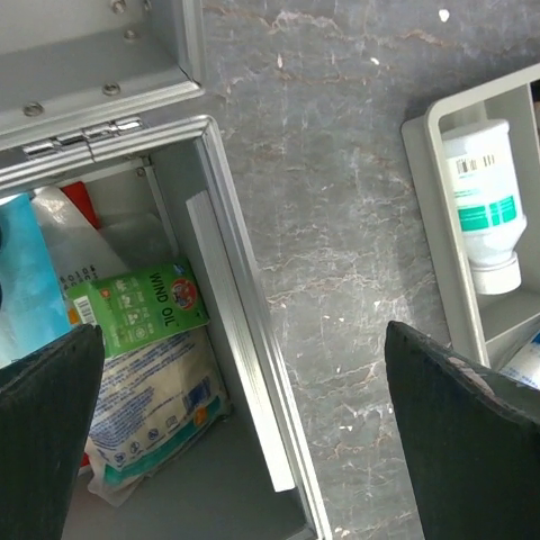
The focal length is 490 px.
[request] Forward gap along the approach axis between gripper tips and the medicine kit near (x=242, y=325)? Answer in millimetres.
[reply] ~9 mm.
